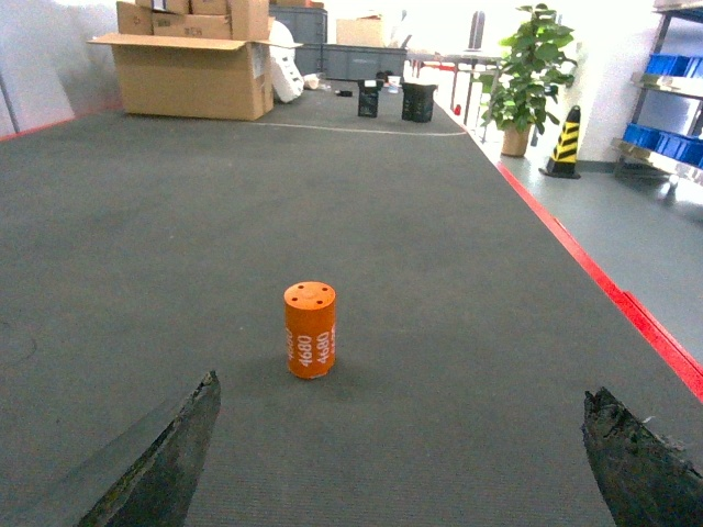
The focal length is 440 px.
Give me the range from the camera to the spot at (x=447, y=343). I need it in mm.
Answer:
437 millimetres
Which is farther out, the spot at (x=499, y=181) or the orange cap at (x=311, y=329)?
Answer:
the spot at (x=499, y=181)
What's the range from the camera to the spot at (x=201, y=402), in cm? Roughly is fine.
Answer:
9 centimetres
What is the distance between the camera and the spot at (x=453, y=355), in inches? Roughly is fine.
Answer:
17 inches
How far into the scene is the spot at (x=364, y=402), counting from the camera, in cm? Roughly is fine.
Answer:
37 centimetres
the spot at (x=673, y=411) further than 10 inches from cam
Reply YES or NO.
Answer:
YES
